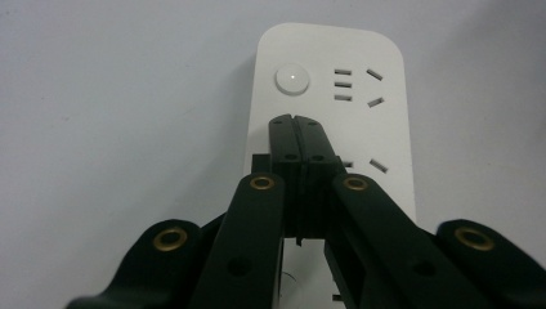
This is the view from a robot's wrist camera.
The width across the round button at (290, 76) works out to 0.014 meters.
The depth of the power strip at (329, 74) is 0.124 meters.
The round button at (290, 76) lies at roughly 0.121 meters from the camera.
